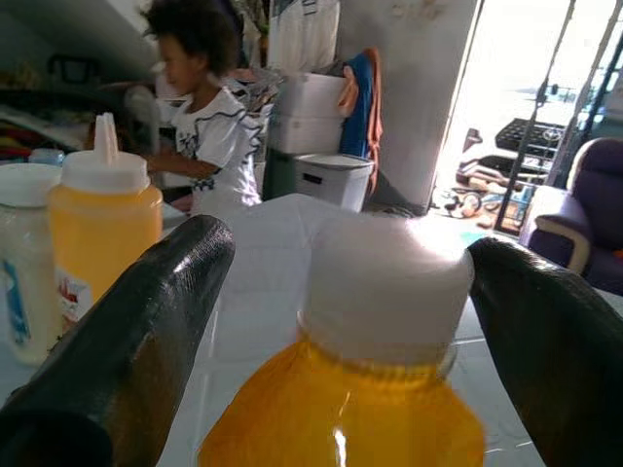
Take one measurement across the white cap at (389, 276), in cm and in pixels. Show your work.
True size ≈ 3.2 cm
Edge pixels: (372, 360), (402, 219)
Size in the image = √((402 - 372)² + (360 - 219)²) = 144 px
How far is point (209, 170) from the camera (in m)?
1.110
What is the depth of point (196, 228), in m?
0.092
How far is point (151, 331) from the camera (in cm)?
6.0
